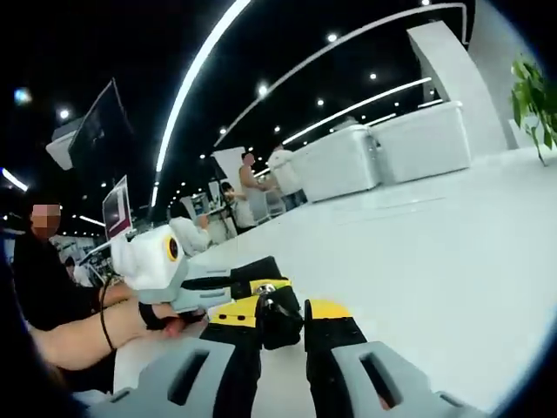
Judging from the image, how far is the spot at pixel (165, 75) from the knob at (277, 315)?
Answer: ~293.3 centimetres
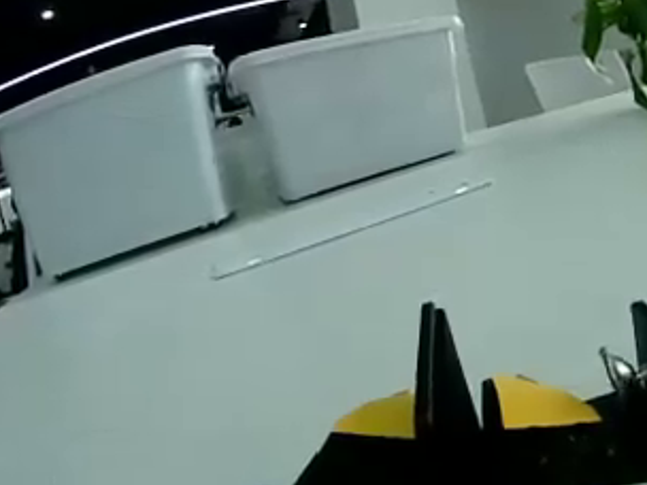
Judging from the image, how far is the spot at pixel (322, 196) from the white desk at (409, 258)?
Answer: ~43.2 centimetres
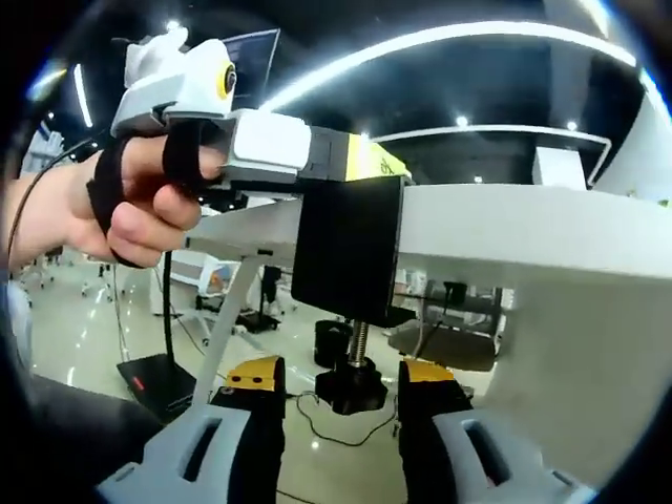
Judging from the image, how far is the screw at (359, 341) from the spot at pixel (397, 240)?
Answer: ~5.7 centimetres
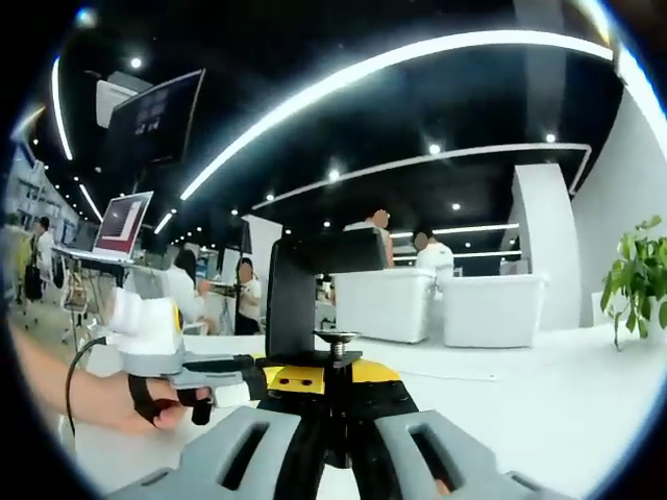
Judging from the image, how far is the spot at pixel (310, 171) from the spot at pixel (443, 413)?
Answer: ~381.2 centimetres
